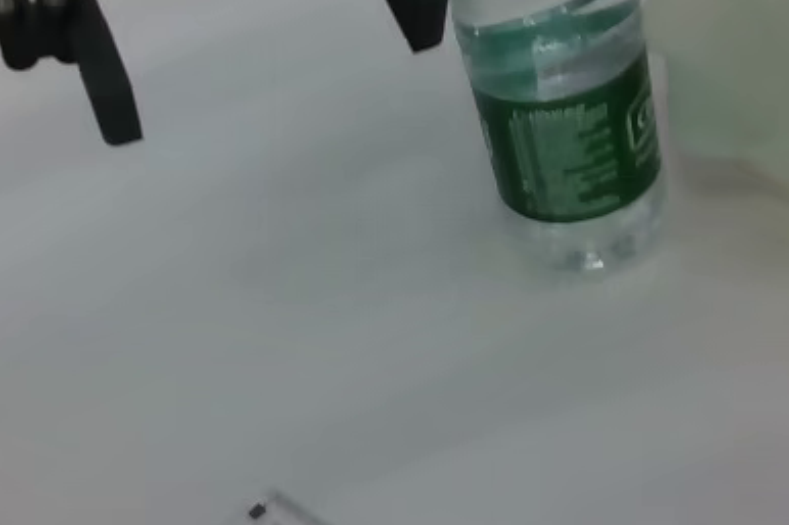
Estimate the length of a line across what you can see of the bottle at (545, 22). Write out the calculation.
True size: about 5.8 cm
Opposite edges: (457, 33), (639, 11)
Apparent size = sqrt((639 - 457)^2 + (33 - 11)^2) = 183 px
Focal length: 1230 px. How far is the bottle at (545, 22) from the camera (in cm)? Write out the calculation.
Depth = focal length * true size / apparent size = 1230 * 5.8 / 183 = 39.0 cm
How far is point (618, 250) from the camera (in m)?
0.445
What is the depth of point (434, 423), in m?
0.420
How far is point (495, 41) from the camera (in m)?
0.395
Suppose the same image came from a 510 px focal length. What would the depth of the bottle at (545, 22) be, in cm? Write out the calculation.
Depth = focal length * true size / apparent size = 510 * 5.8 / 183 = 16.2 cm
